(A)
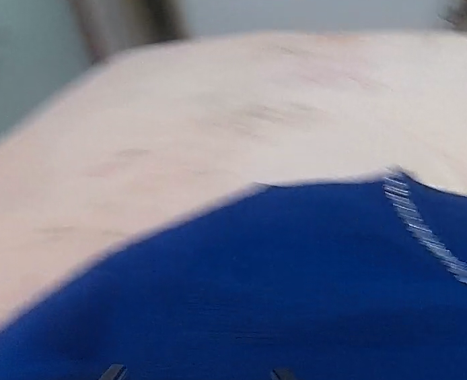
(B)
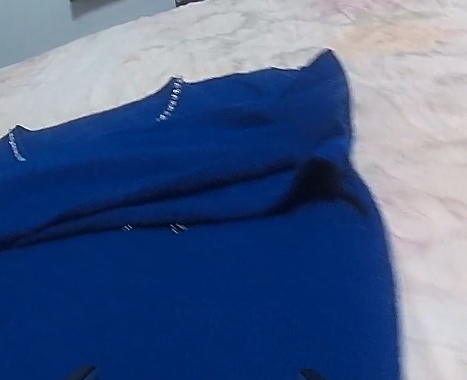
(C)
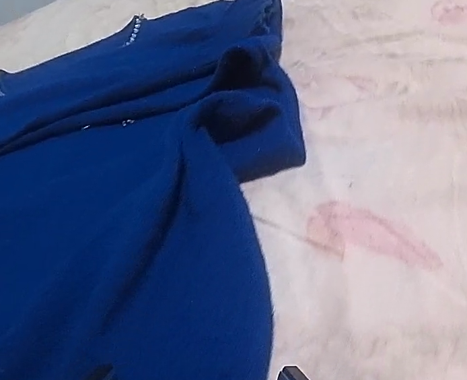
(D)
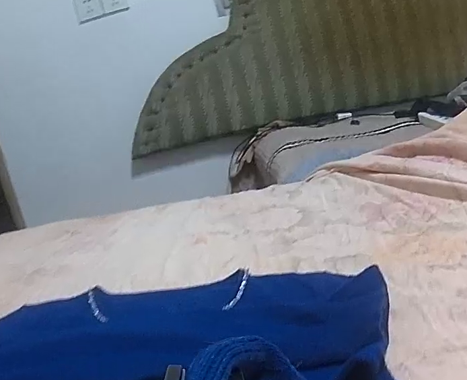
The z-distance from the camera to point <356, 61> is 159cm.
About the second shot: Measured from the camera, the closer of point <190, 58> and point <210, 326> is point <210, 326>.
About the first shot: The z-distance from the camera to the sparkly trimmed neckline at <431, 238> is 28cm.
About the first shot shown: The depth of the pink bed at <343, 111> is 44cm.
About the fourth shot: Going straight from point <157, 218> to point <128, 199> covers 87cm.
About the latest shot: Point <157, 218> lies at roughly 82cm from the camera.
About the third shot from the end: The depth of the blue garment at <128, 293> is 25cm.
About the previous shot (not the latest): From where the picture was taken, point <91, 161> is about 30cm away.
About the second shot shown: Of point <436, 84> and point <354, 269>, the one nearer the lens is point <354, 269>.
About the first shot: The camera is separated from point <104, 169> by 44cm.
